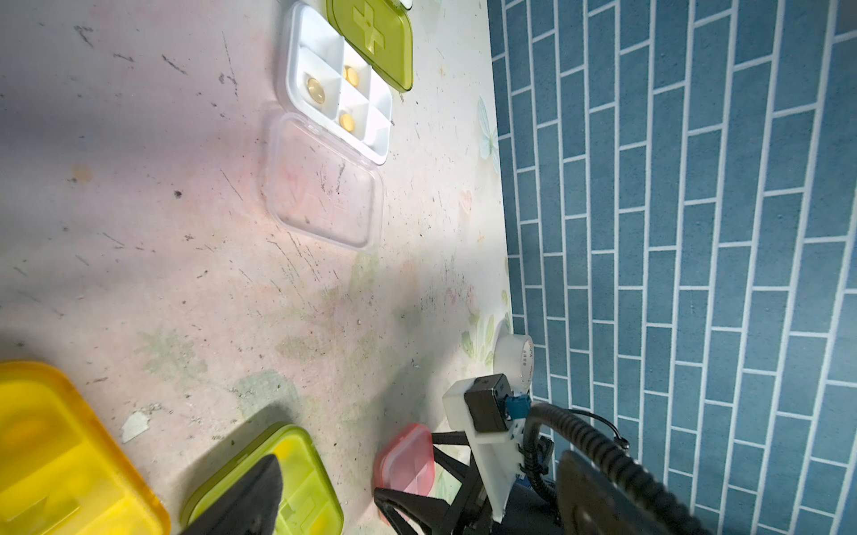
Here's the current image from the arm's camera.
Tell me whether the jaws would still fall short of the green lid at [373, 23] once pushed 4.1 in along their axis.
=> Yep
How much approach distance remains between the fingertips and the white tray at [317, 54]?
=> Roughly 7.9 in
How should I move, left or right, to get my gripper in line with the white tray?
=> Left
To get the tool pointing straight at the green lid at [373, 23], which way do I go and by how much?
=> 1.5 in to the left / 6.3 in up
